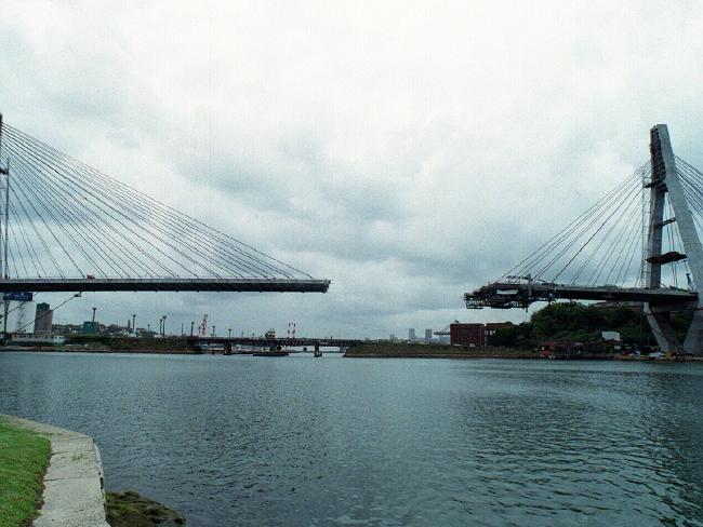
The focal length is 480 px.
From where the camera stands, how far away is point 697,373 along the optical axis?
73.2m

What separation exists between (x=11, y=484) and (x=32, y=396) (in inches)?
1259

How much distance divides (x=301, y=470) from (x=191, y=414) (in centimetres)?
1540

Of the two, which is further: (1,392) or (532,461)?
(1,392)

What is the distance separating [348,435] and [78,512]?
15.9 m

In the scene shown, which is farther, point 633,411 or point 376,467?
point 633,411

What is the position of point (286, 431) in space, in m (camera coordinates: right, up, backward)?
(-3.43, -8.81, -25.25)

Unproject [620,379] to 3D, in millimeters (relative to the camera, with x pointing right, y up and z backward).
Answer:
(35641, -15418, -63938)

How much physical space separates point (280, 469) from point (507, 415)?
18.6 m

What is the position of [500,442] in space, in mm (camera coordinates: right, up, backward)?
(6988, -8411, -22656)

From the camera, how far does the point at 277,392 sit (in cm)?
4544

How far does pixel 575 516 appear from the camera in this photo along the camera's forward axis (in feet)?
43.2

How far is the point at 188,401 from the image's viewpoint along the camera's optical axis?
37.3 metres

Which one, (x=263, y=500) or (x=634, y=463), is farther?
(x=634, y=463)

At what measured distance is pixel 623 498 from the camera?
577 inches

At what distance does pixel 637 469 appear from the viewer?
1788 cm

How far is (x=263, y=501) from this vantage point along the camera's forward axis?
1434 centimetres

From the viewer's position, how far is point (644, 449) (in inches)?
832

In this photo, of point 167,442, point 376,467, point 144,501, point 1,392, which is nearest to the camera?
point 144,501

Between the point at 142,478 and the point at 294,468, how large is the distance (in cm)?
527

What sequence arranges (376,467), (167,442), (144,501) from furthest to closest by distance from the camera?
1. (167,442)
2. (376,467)
3. (144,501)

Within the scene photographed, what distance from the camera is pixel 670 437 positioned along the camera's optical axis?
23.7 metres

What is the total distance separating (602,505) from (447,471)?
17.0 ft
